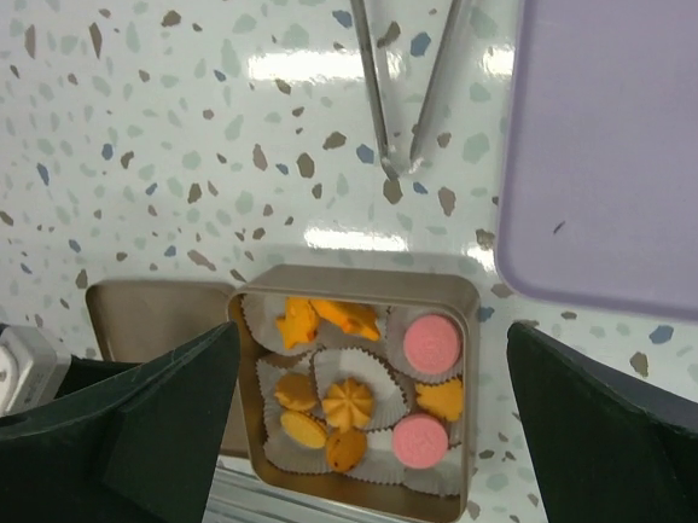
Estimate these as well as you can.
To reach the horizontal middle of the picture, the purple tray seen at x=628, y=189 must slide left.
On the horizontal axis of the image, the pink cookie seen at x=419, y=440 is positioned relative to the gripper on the right.
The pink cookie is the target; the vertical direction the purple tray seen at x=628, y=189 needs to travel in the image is down.
